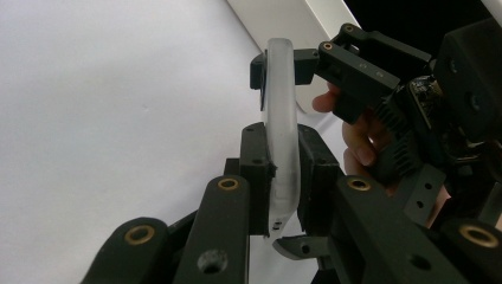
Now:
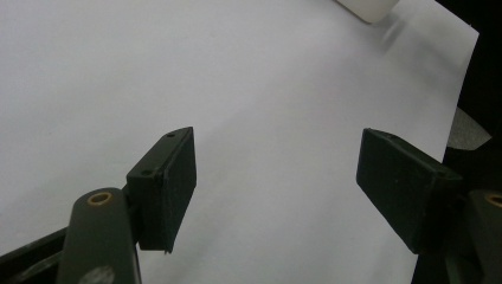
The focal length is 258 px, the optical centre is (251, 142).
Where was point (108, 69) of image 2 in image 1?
[5, 133]
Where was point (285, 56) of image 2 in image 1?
[213, 139]
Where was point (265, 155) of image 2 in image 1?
hidden
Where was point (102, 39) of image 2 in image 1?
[9, 93]
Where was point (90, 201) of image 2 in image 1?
on the gripper
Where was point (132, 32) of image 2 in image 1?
[51, 89]
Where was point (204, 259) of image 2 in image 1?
out of view
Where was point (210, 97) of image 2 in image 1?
[118, 180]
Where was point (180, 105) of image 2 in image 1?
[81, 187]
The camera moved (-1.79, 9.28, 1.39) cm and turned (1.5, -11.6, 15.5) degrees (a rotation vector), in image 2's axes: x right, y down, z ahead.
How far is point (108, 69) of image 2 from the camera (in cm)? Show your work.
Same point in image 1: (5, 133)
Lens distortion: small
Corrected for the turn = (5, 133) rotated by (-1.5, 11.6, -15.5) degrees = (95, 191)
Disparity in y = 191 - 69 = 122 px
Pixels from centre = 191 - 142 = 49 px
Depth = (focal length × move down - pixels from centre × move ahead) / disparity = (258 × 9.28 - 49 × 1.39) / 122 = (2394.24 - 68.11) / 122 = 2326.13 / 122 = 19.1 cm
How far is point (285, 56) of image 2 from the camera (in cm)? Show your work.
Same point in image 1: (213, 139)
Lens distortion: small
Corrected for the turn = (213, 139) rotated by (-1.5, 11.6, -15.5) degrees = (266, 149)
Disparity in y = 149 - 56 = 93 px
Pixels from centre = 149 - 142 = 7 px
Depth = (focal length × move down - pixels from centre × move ahead) / disparity = (258 × 9.28 - 7 × 1.39) / 93 = (2394.24 - 9.73) / 93 = 2384.51 / 93 = 25.6 cm
